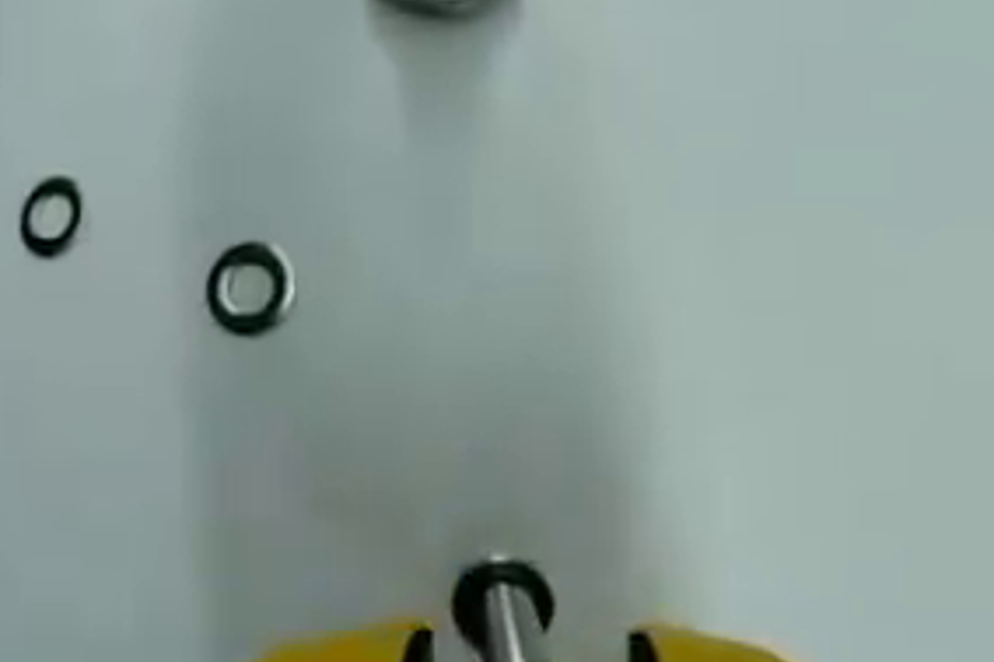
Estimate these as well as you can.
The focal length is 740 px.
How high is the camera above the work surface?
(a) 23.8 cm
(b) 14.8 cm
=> b
